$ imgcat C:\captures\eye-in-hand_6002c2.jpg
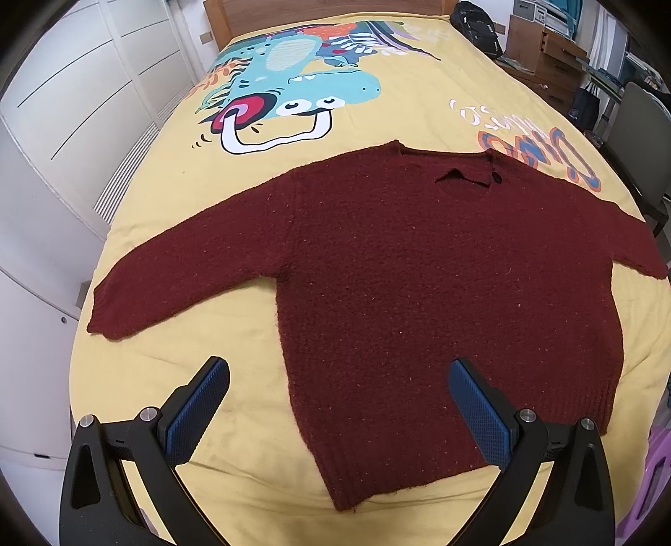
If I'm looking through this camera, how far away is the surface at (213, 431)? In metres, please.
Roughly 0.24 m.
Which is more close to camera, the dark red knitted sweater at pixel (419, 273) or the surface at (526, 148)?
The dark red knitted sweater at pixel (419, 273).
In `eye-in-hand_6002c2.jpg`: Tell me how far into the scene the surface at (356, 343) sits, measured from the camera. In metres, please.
Roughly 0.26 m.
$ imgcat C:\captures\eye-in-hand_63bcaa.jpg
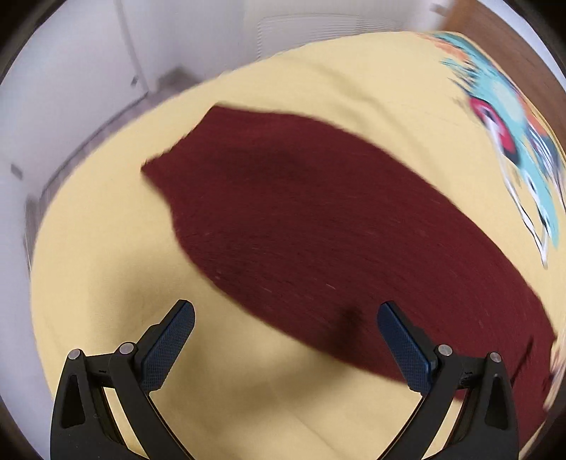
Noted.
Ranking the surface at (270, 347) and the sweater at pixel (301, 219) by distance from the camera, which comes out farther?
The sweater at pixel (301, 219).
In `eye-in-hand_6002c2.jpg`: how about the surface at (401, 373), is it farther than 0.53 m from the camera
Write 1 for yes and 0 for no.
0
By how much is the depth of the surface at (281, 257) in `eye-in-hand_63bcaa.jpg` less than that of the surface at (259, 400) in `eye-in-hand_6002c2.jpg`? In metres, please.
0.10 m.
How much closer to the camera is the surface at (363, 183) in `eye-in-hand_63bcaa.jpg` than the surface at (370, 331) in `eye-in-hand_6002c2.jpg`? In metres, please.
0.09 m.
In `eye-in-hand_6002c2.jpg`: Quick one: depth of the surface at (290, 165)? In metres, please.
Roughly 0.42 m.
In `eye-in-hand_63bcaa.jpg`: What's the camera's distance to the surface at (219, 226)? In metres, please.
Roughly 0.16 m.
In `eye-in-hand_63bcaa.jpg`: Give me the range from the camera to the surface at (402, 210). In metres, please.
Roughly 0.17 m.
